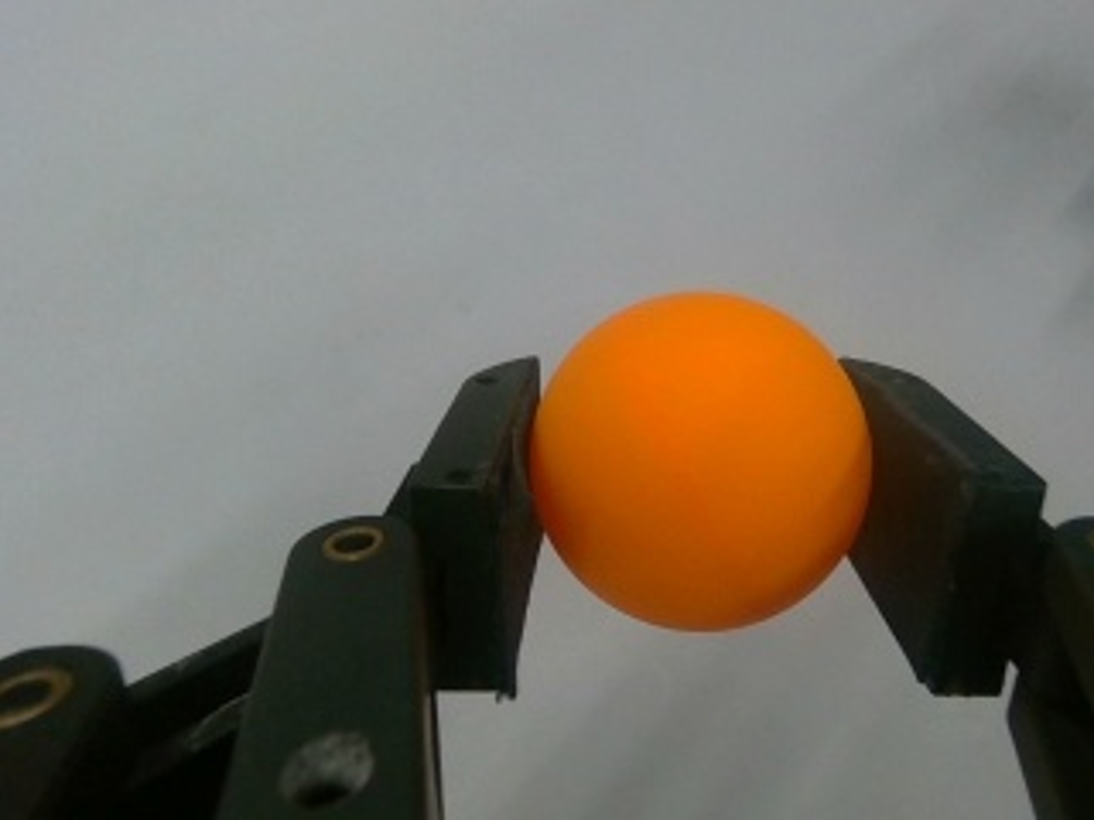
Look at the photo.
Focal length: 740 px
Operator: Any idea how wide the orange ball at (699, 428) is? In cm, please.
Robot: 4.0 cm
